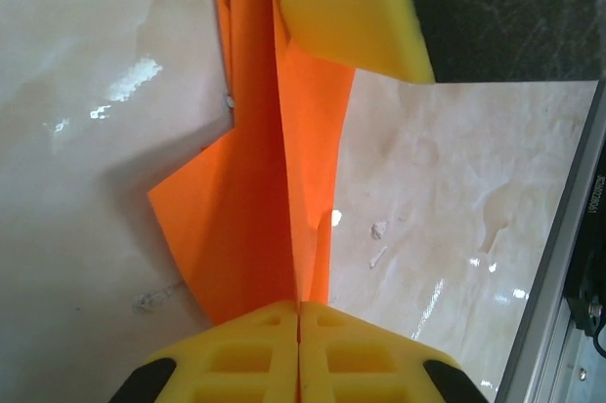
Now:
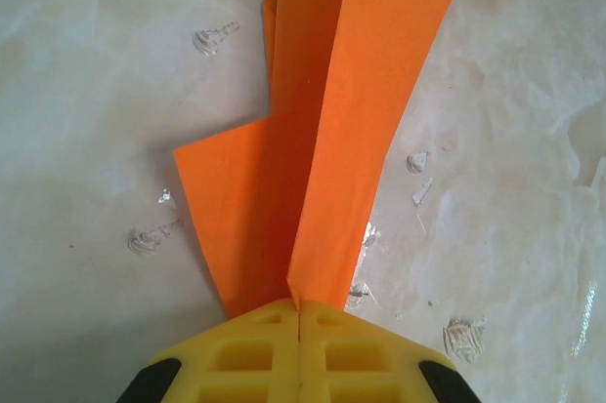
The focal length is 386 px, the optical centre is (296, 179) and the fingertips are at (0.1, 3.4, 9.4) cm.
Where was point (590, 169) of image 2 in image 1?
[491, 238]
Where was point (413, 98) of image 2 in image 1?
[387, 172]
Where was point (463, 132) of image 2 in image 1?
[416, 205]
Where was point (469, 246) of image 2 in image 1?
[401, 302]
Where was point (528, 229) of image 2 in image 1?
[443, 287]
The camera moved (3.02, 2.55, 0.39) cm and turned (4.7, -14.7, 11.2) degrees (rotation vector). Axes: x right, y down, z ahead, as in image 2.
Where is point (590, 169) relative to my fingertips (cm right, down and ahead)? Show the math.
In image 1: (491, 238)
Lens distortion: small
Corrected for the turn = (491, 238) rotated by (-4.7, 14.7, -11.2) degrees = (655, 227)
Disparity in x = 655 − 590 = 65 px
Pixels from centre = 655 − 296 = 359 px
Depth = (focal length × move right − pixels from centre × move ahead) / disparity = (386 × 3.02 − 359 × 0.39) / 65 = (1165.72 − 140.01) / 65 = 1025.71 / 65 = 15.8 cm
Right of the camera ≈ 12.2 cm
Down from the camera ≈ -0.4 cm
From the fingertips = (right, down, depth) − fingertips = (12.2, -0.4, 15.8) − (0.1, 3.4, 9.4) = (12.1, -3.8, 6.4) cm
Between the fingers? no
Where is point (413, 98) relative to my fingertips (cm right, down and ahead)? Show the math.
In image 1: (387, 172)
Lens distortion: small
Corrected for the turn = (387, 172) rotated by (-4.7, 14.7, -11.2) degrees = (500, 175)
Disparity in x = 500 − 413 = 87 px
Pixels from centre = 500 − 296 = 204 px
Depth = (focal length × move right − pixels from centre × move ahead) / disparity = (386 × 3.02 − 204 × 0.39) / 87 = (1165.72 − 79.56) / 87 = 1086.16 / 87 = 12.5 cm
Right of the camera = (x − centre x) × depth / focal length = (413 − 296) × 12.5 / 386 = 3.8 cm
Down from the camera = (y − centre y) × depth / focal length = (98 − 179) × 12.5 / 386 = -2.6 cm
From the fingertips = (right, down, depth) − fingertips = (3.8, -2.6, 12.5) − (0.1, 3.4, 9.4) = (3.7, -6.0, 3.1) cm
Between the fingers? no
